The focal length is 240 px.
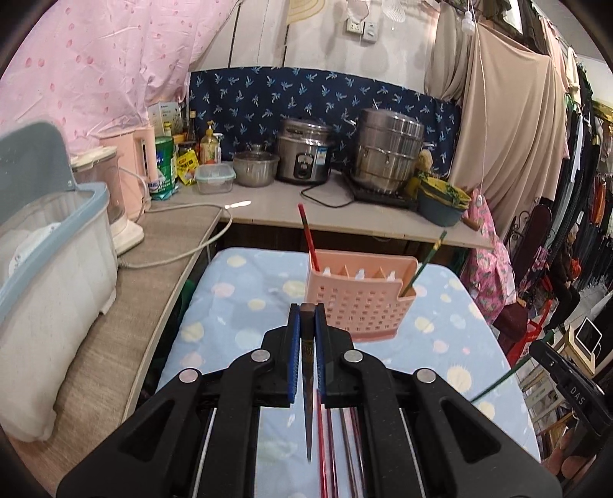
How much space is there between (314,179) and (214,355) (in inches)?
30.55

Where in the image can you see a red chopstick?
(308,238)

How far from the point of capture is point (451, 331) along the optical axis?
0.421 metres

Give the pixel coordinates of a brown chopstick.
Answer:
(307, 383)

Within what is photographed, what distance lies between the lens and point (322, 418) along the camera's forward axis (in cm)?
27.1

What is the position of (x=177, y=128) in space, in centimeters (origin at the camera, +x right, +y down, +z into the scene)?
(-62.6, -57.4, 90.2)

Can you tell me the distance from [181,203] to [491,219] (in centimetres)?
134.8

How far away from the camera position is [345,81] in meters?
0.917

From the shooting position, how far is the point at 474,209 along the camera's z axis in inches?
38.96

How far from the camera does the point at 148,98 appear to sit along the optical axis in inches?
25.73

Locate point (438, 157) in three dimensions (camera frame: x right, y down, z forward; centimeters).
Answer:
(69.1, -48.0, 103.8)

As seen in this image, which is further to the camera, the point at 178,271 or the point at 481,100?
the point at 481,100

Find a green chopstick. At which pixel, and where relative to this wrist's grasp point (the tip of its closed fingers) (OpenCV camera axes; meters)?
(426, 261), offset (0.206, -0.011, 0.242)

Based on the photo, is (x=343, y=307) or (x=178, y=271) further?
(x=178, y=271)

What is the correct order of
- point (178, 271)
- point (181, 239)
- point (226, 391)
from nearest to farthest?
point (226, 391) → point (178, 271) → point (181, 239)

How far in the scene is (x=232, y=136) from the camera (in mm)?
1089

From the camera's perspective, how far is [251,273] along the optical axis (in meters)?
0.519

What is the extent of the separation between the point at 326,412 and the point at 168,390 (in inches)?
12.13

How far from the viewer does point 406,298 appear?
35.2cm

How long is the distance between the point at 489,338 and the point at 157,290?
0.705m
